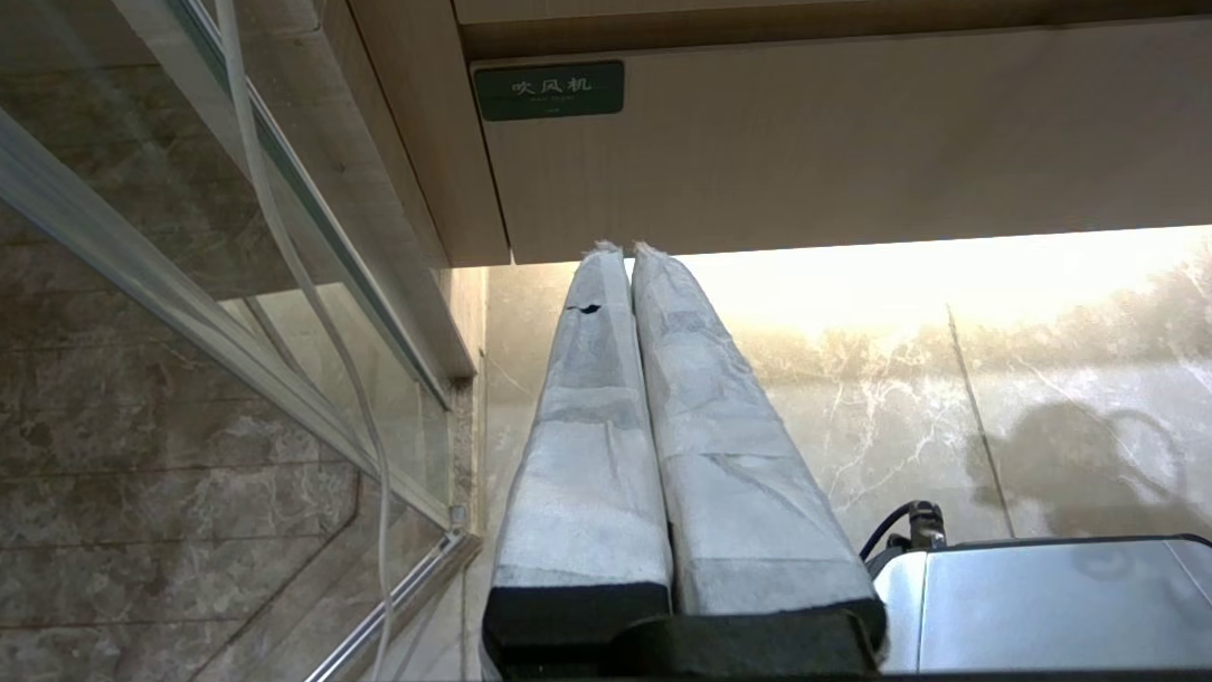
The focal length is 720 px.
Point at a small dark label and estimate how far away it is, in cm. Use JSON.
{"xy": [566, 91], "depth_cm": 44.5}
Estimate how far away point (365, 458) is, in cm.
44.4
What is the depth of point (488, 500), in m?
0.726
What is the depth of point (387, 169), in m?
0.437
